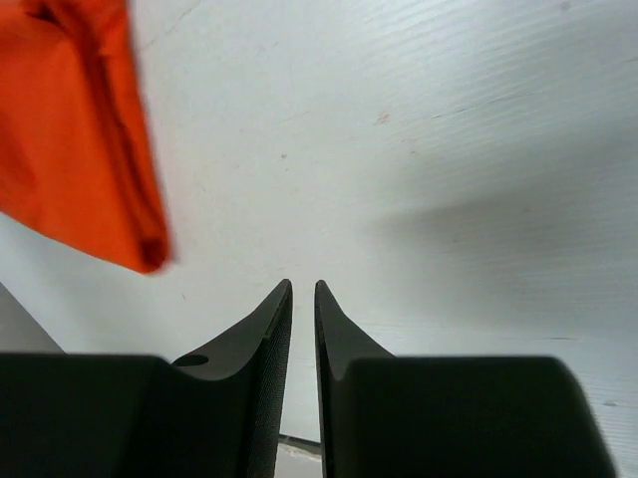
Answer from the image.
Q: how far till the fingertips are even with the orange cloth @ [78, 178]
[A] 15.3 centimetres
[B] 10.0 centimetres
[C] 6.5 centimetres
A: [A] 15.3 centimetres
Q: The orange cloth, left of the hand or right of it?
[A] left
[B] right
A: [A] left
